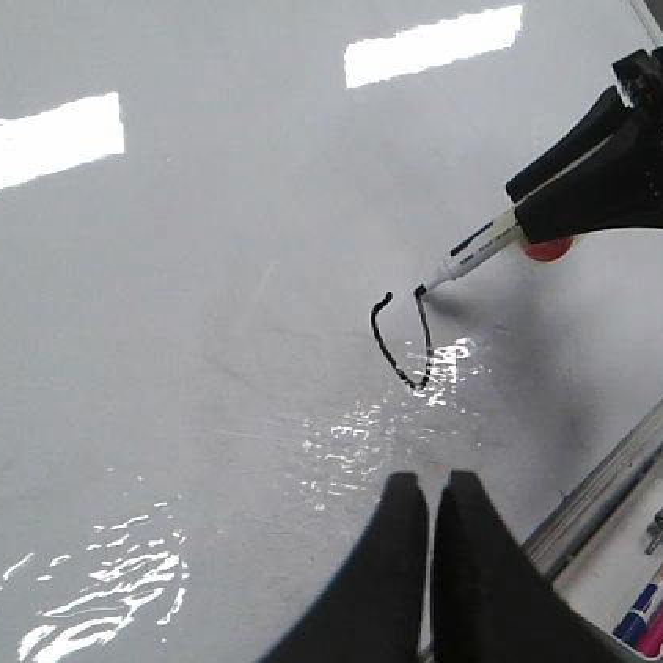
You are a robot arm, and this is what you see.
Depth-wise, along the approach, the white marker lies in front of the fingers by 28 cm.
Relative to the gripper, the white marker is on the right.
